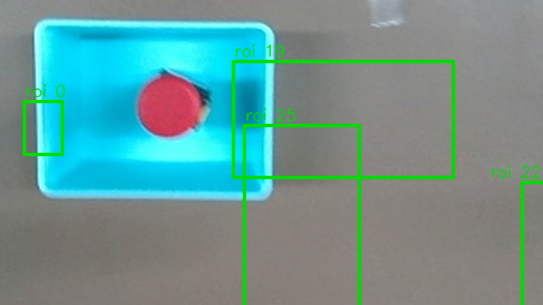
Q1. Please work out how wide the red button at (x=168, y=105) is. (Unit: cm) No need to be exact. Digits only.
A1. 4

